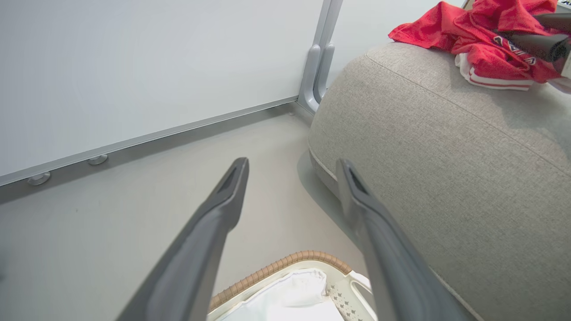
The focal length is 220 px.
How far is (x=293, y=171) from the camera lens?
57.4 cm

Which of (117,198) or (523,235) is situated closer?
(523,235)

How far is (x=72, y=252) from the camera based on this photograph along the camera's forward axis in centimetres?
34.6

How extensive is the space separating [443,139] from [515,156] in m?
0.073

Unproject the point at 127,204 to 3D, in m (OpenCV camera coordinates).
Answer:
(-0.318, 0.103, 0.424)

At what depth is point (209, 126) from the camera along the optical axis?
2.059 ft

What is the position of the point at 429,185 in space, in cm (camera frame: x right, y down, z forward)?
(19.4, 4.4, 29.0)

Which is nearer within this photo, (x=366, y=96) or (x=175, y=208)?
(x=366, y=96)

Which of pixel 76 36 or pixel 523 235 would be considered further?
pixel 76 36

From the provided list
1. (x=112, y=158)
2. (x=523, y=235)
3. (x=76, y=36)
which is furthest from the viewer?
(x=112, y=158)

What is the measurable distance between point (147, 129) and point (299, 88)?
44.5 cm

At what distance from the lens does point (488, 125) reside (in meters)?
0.251

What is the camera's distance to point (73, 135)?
0.376m

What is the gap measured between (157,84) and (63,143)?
0.644 ft

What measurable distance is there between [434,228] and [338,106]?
0.774ft

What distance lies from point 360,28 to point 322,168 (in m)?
0.531

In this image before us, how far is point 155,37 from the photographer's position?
363 mm

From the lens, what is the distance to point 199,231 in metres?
0.067

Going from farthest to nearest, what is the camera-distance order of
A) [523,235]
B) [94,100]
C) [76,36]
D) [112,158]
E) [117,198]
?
[112,158], [117,198], [94,100], [76,36], [523,235]

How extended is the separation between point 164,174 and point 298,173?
0.322 m

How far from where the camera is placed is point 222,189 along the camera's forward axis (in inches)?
3.35

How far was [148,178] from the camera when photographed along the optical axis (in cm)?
47.5

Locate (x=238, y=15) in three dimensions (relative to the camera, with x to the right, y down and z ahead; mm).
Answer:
(-96, -277, 429)
